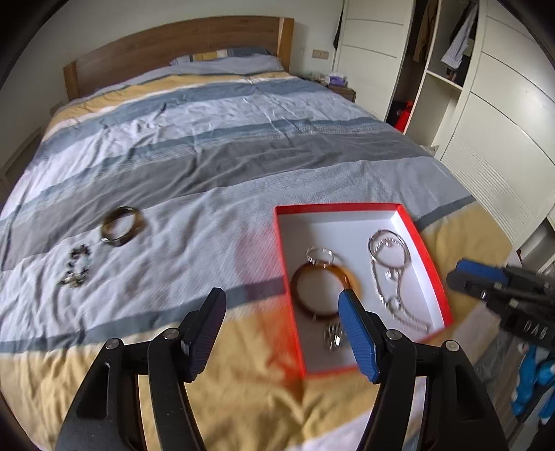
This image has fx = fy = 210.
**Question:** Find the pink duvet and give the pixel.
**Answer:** I can't tell, because I don't see any pink duvet.

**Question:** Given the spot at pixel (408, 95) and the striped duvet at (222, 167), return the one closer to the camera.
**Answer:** The striped duvet at (222, 167).

